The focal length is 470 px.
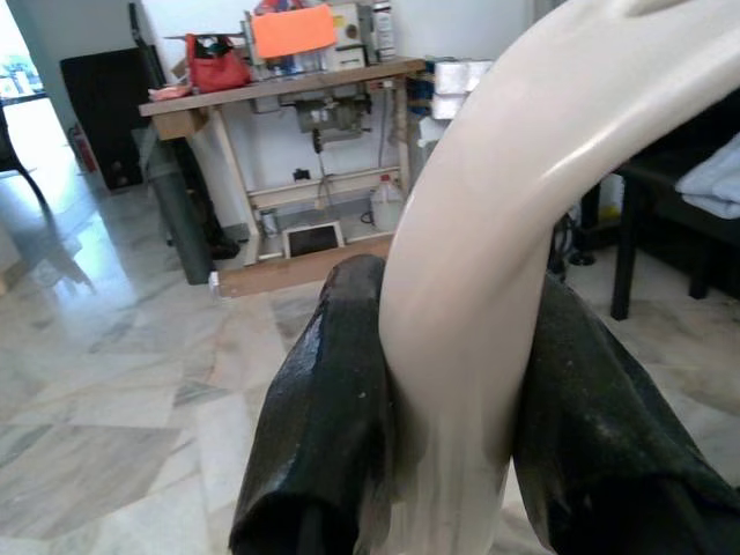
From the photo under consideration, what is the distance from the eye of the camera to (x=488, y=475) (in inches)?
2.94

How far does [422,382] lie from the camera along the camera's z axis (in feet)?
0.20

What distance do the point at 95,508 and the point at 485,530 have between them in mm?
1151

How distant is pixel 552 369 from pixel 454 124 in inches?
1.40

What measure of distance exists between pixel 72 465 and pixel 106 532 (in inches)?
9.58

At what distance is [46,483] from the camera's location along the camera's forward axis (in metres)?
1.04

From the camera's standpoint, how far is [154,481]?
1002 millimetres

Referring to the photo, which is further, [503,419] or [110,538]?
[110,538]

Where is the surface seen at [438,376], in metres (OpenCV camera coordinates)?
(0.009, 0.014, 0.062)

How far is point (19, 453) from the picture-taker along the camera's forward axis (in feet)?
3.71

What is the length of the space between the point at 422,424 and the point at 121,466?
1211 mm

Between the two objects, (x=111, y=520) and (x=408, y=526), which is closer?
(x=408, y=526)

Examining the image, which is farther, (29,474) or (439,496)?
(29,474)

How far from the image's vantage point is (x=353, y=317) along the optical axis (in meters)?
0.07

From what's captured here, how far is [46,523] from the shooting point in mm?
950

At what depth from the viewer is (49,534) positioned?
92.6 cm

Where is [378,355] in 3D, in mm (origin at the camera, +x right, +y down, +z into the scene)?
(1, 12, 63)
